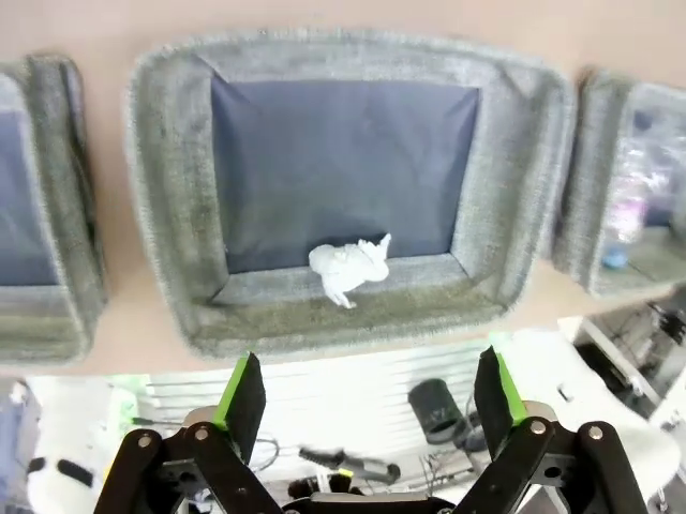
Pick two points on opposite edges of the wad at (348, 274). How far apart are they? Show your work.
Actual span ≈ 5.6 cm
Edge pixels: (320, 279), (388, 268)
Span in the image = √((388 - 320)² + (279 - 268)²) = 69 px
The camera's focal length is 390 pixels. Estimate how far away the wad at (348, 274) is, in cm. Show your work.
Distance from the camera = focal length · actual span / span in the image = 390 · 5.6 / 69 = 31.7 cm
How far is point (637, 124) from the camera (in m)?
0.303
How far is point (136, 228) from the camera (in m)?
0.287
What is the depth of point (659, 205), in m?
0.402
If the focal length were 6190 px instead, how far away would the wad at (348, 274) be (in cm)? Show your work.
Distance from the camera = focal length · actual span / span in the image = 6190 · 5.6 / 69 = 502.4 cm
